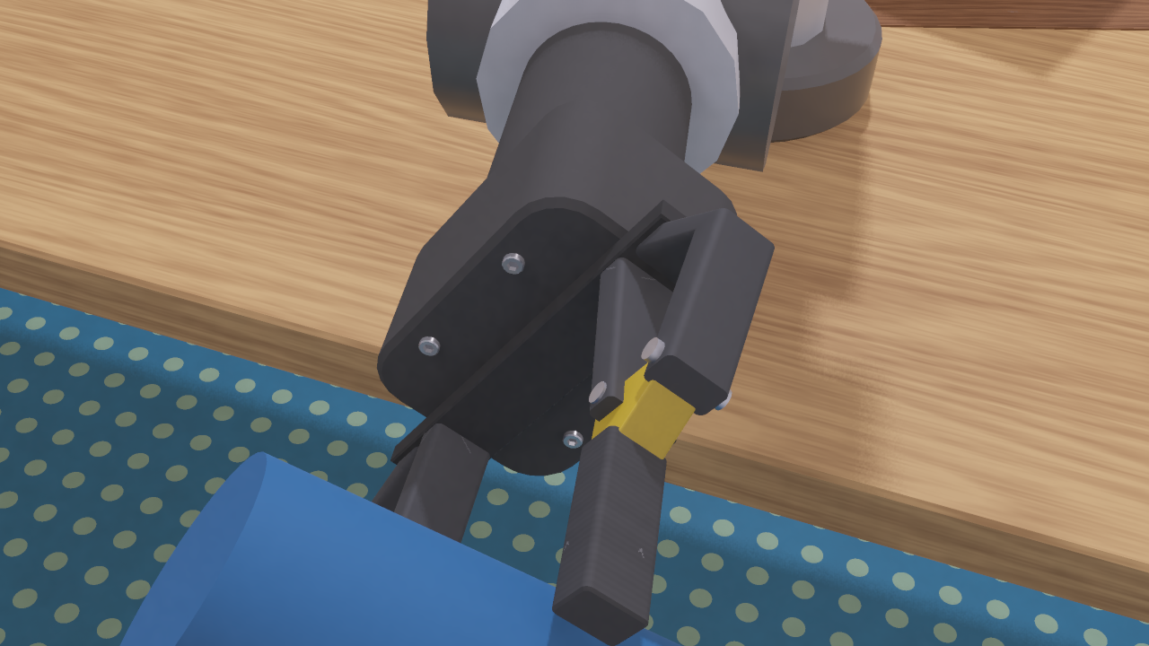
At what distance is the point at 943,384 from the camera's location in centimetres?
47.0

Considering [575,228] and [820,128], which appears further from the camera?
[820,128]

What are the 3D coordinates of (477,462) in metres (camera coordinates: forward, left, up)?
(0.298, 0.024, -0.034)

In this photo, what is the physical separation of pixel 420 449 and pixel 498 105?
0.433 feet

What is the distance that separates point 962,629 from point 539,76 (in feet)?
4.349

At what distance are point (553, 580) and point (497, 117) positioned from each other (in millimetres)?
1198

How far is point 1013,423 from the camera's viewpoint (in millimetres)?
456

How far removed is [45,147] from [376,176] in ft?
0.496

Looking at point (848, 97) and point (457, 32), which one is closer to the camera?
point (457, 32)

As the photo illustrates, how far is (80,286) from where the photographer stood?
506mm

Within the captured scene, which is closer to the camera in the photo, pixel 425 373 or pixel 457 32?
pixel 425 373

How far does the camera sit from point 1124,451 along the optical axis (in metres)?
0.448

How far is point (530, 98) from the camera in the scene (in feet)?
1.100

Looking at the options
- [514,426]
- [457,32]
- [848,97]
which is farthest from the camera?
[848,97]

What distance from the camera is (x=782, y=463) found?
0.437 metres

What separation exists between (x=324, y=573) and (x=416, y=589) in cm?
1.5

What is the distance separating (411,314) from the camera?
0.289m

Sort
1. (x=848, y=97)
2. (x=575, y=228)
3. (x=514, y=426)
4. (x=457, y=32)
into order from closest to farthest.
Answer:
(x=575, y=228), (x=514, y=426), (x=457, y=32), (x=848, y=97)

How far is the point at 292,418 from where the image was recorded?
1.701 metres

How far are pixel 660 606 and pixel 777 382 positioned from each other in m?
1.084

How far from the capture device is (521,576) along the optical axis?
21.2cm

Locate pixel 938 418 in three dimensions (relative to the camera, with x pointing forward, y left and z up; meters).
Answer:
(0.456, -0.135, -0.035)

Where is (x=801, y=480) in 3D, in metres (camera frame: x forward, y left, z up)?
(0.437, -0.081, -0.056)
